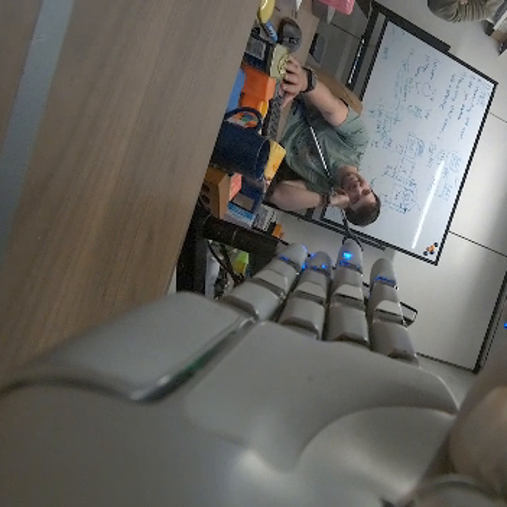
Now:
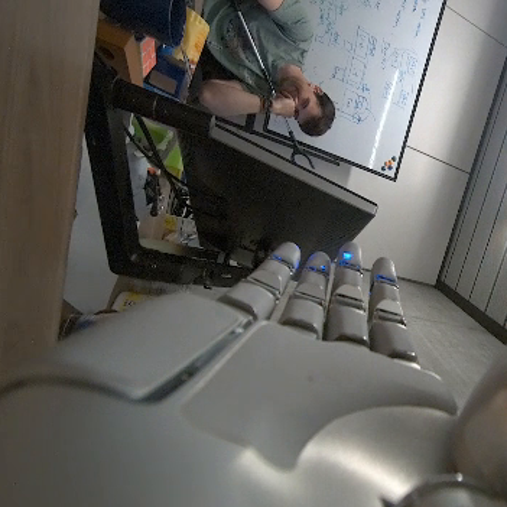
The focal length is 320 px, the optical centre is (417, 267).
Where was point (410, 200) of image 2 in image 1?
[451, 283]
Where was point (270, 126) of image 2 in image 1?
[326, 216]
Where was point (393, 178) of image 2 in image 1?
[434, 262]
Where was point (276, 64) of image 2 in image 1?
[336, 165]
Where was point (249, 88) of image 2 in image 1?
[311, 187]
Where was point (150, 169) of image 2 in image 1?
[221, 269]
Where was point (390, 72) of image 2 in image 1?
[436, 169]
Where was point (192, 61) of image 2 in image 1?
[269, 178]
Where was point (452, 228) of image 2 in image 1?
[493, 312]
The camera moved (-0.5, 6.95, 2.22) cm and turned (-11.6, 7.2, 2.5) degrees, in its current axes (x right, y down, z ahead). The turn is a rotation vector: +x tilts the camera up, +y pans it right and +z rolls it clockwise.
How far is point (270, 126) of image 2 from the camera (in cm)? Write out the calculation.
In image 1: (326, 216)
Lens distortion: small, but non-square pixels can throw off triangulation
Depth by eye ≈ 168.8 cm
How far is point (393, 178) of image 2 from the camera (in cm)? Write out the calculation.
In image 1: (434, 262)
Lens distortion: small, but non-square pixels can throw off triangulation
Depth by eye ≈ 202.7 cm
